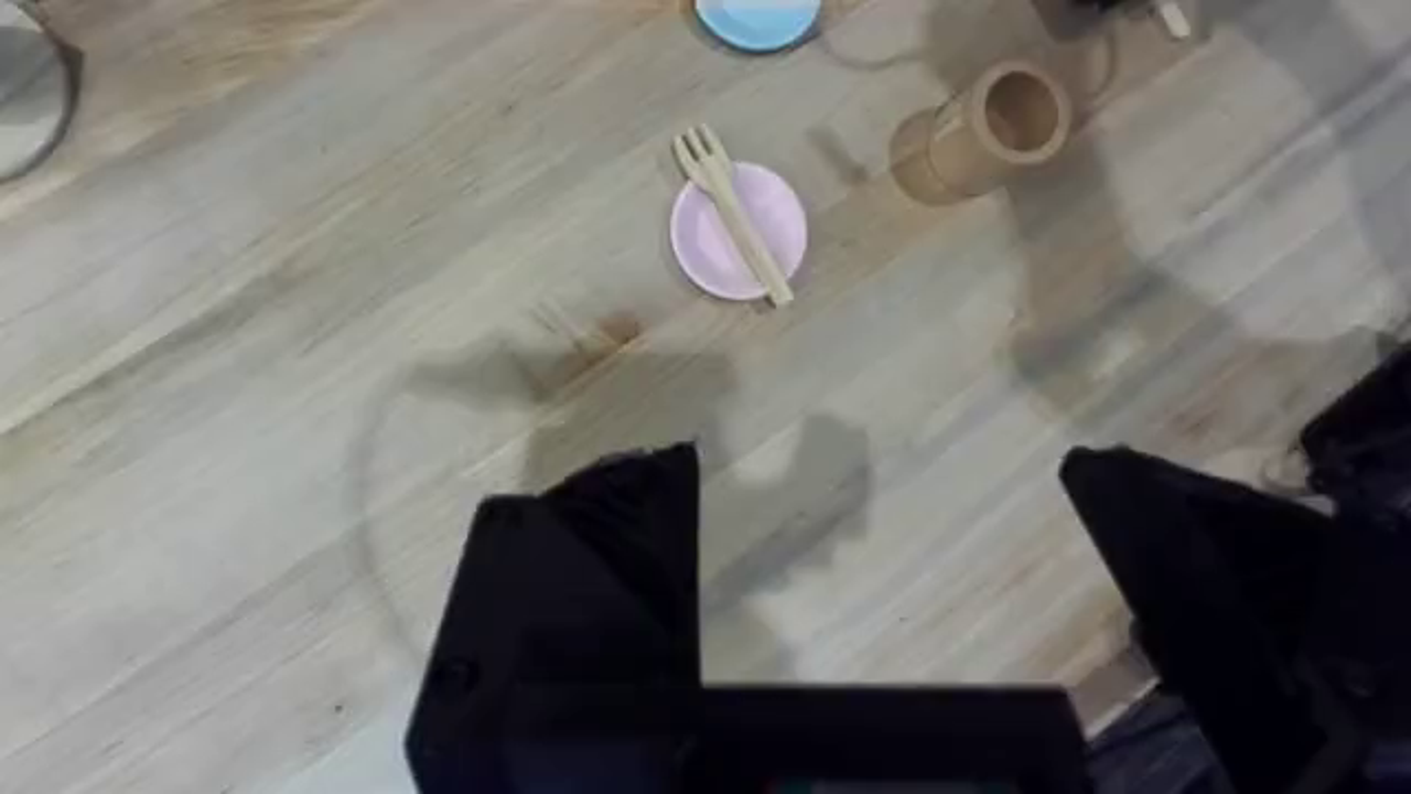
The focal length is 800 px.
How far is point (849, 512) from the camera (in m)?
0.47
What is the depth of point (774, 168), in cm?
47.3
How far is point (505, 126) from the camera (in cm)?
44.9
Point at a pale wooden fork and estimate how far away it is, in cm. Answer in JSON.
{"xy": [697, 146], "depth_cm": 45.2}
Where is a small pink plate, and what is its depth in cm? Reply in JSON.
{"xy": [702, 245], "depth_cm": 45.9}
